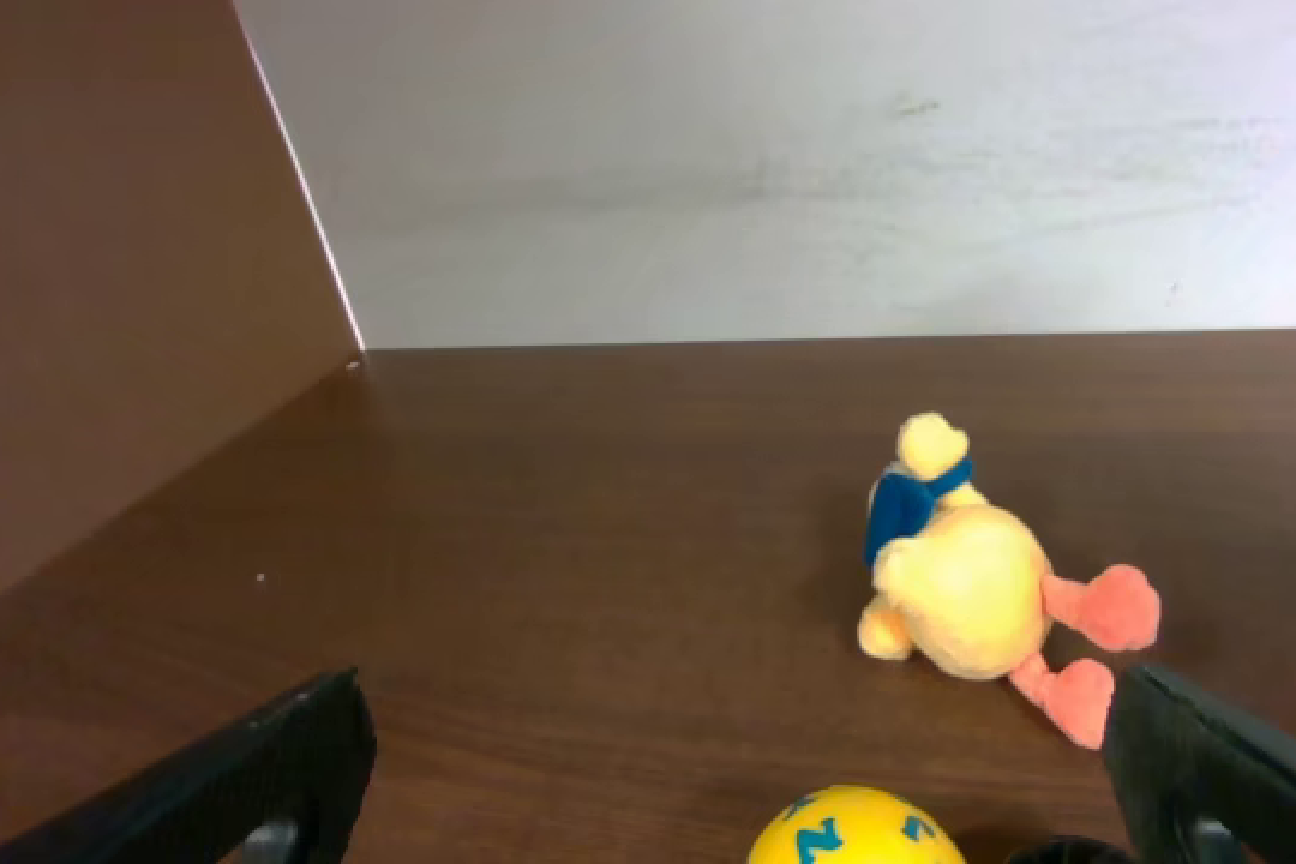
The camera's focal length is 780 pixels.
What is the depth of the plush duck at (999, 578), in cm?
31.0
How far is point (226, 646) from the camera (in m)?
0.391
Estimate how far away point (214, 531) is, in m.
0.492
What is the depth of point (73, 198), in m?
0.500
